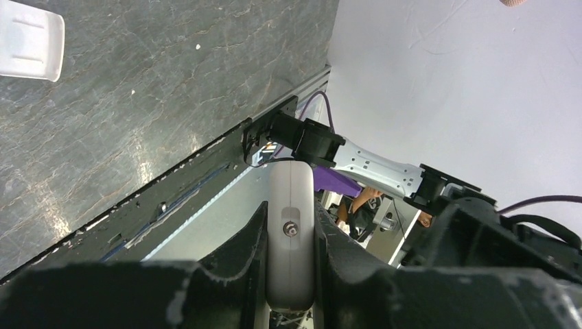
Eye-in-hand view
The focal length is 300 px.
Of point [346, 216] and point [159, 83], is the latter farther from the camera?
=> nope
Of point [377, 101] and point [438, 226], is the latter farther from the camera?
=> nope
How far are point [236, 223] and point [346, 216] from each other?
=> 40.4 in
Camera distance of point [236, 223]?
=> 26.8 in
